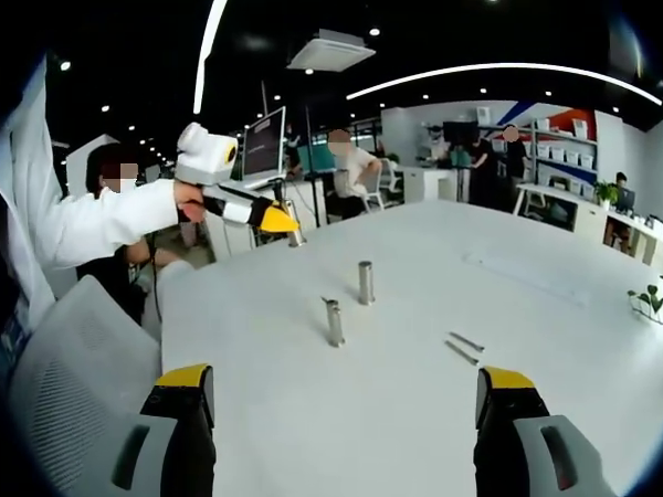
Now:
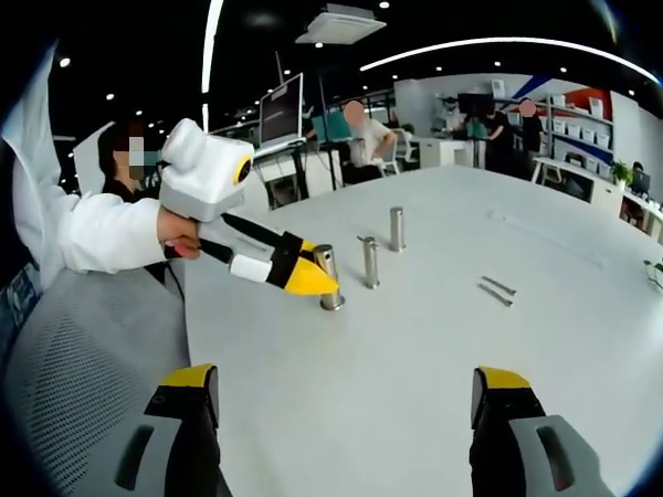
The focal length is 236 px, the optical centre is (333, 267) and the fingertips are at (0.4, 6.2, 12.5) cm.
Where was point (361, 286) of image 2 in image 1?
[327, 344]
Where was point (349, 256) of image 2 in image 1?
[316, 309]
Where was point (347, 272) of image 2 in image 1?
[314, 328]
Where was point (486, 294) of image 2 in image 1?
[453, 352]
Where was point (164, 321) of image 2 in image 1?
[141, 363]
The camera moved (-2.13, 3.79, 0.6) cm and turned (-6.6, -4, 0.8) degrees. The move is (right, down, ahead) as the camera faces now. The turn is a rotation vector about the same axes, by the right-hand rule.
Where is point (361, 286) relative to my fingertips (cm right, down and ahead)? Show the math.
Match in image 1: (327, 344)
Lens distortion: too large to triangulate
Depth by eye ≈ 28.5 cm
Right of the camera = (x - centre x) × depth / focal length = (361 - 333) × 28.5 / 236 = 3.4 cm
Down from the camera = (y - centre y) × depth / focal length = (286 - 267) × 28.5 / 236 = 2.3 cm
From the fingertips = (right, down, depth) - fingertips = (3.4, 2.3, 28.5) - (0.4, 6.2, 12.5) = (3.0, -3.9, 16.0) cm
Would the fingertips close on that exact spot? no
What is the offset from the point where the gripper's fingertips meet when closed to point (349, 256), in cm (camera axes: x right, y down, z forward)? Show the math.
Match in image 1: (316, 309)
Lens distortion: small
Without the rotation = (316, 309) rotated by (6.6, 4, -0.8) degrees = (333, 281)
Disparity in y = 281 - 256 = 25 px
Pixels from centre = 281 - 267 = 14 px
Depth = (focal length × move down - pixels from centre × move ahead) / disparity = (236 × 3.79 - 14 × 0.6) / 25 = (894.44 - 8.4) / 25 = 886.04 / 25 = 35.4 cm
Right of the camera = (x - centre x) × depth / focal length = (349 - 333) × 35.4 / 236 = 2.4 cm
Down from the camera = (y - centre y) × depth / focal length = (256 - 267) × 35.4 / 236 = -1.6 cm
From the fingertips = (right, down, depth) - fingertips = (2.4, -1.6, 35.4) - (0.4, 6.2, 12.5) = (2.0, -7.8, 22.9) cm
Would the fingertips close on that exact spot? no
